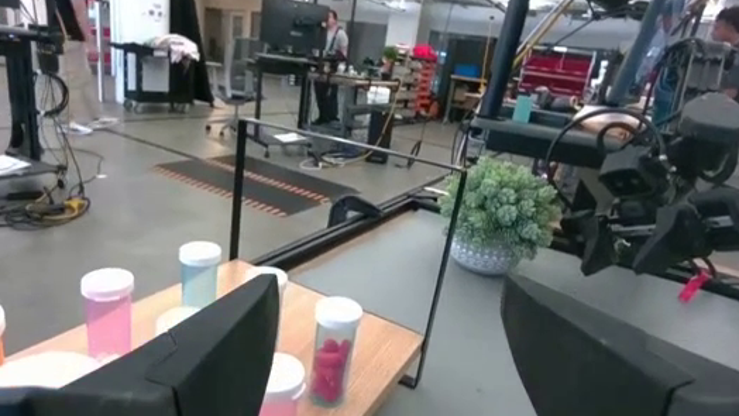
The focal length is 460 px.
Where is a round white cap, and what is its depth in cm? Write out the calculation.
Pixel: (198, 253)
Opposite edges: (179, 254), (220, 254)
Size in the image = 220 − 179 = 41 px
Actual size ≈ 3.0 cm
Distance from the camera = focal length × actual size / size in the image = 460 × 3.0 / 41 = 33.7 cm
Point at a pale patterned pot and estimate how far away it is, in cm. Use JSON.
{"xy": [485, 260], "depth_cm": 56.6}
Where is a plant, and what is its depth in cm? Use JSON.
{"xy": [511, 208], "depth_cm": 54.7}
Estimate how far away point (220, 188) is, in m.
2.654
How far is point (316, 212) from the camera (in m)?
2.440
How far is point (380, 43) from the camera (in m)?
4.058
